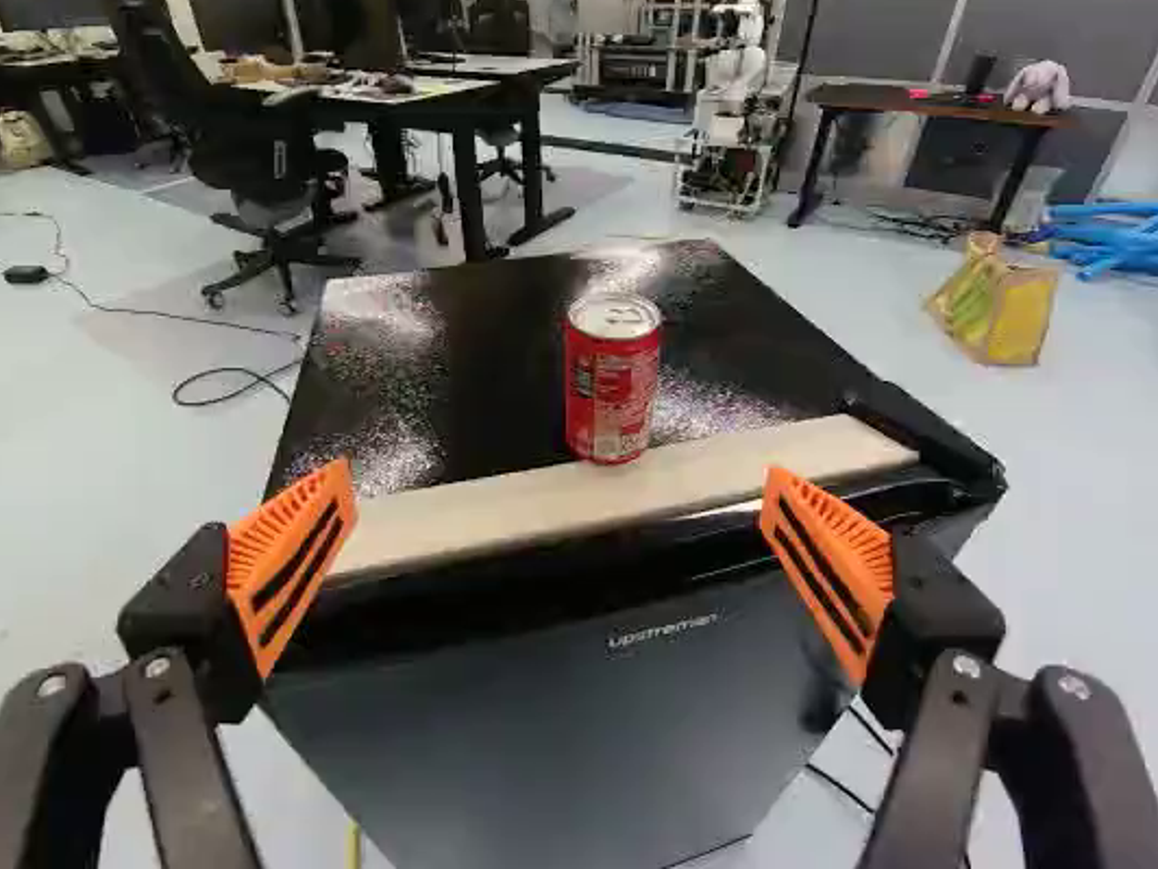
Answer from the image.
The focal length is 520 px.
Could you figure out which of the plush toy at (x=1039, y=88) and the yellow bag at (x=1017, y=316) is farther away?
plush toy
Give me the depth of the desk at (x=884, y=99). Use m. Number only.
2.542
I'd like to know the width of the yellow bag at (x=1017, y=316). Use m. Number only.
0.393
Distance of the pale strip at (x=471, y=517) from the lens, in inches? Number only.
12.5
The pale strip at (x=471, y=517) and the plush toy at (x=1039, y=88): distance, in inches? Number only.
124.5
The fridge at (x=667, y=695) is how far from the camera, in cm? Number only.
38.6
